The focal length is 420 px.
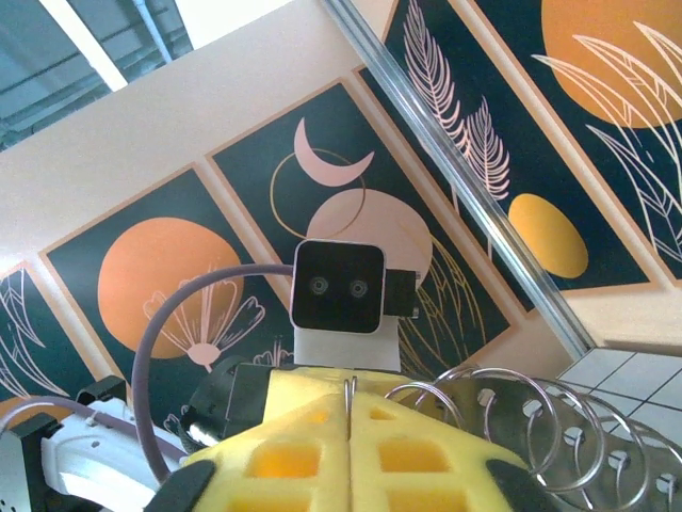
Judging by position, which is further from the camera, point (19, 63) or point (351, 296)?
point (19, 63)

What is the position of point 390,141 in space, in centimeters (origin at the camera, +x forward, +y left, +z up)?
(86.6, -10.3, 24.5)

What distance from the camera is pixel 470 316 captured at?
83.6cm

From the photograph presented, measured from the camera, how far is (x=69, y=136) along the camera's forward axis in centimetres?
78.3

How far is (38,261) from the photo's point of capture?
0.75 metres

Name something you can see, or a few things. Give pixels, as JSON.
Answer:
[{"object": "little rings", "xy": [533, 421]}]

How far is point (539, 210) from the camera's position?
0.74 m

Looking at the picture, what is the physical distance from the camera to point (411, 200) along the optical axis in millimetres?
855

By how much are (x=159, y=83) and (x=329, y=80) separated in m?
0.34

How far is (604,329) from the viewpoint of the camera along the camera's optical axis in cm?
76.7

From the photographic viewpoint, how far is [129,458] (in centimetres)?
30.6

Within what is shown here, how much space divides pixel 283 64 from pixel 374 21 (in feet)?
0.66

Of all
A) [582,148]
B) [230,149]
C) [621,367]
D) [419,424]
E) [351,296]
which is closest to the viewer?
[419,424]

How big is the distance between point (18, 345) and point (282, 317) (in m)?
0.47

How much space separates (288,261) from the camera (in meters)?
0.81

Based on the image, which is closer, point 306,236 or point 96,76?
point 306,236

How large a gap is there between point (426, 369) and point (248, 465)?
79.2cm

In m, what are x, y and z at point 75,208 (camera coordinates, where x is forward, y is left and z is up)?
(0.771, 0.491, 0.096)
